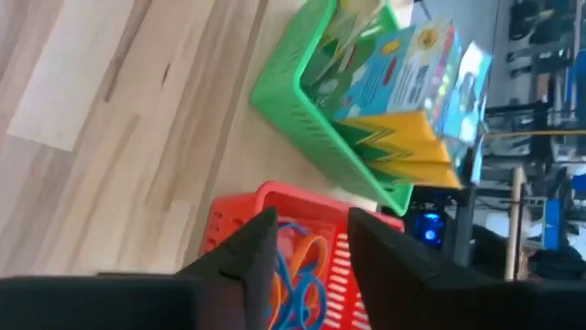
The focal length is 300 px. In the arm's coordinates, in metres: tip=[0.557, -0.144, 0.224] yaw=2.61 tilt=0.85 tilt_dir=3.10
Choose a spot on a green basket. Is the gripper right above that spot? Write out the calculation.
Green basket: at (279, 99)
Where the gripper would land: (235, 203)
Error right in the image ≈ 0.032 m
Error up in the image ≈ 0.058 m
Image right, in the arm's axes = (cos(yaw), sin(yaw)) = (cos(2.61), sin(2.61)) = (-0.862, 0.507)
Image up, in the arm's axes = (-sin(yaw), cos(yaw)) = (-0.507, -0.862)
Move = error right * image right + error up * image up = 0.032 * (-0.862, 0.507) + 0.058 * (-0.507, -0.862) = (-0.057, -0.034) m
New position = tip + move = (0.557, -0.144) + (-0.057, -0.034) = (0.500, -0.178) m
Length of the move = sqrt((-0.057)^2 + (-0.034)^2) = 0.066 m
Lined up (within 0.02 m)? 0.066 >= 0.02, so no
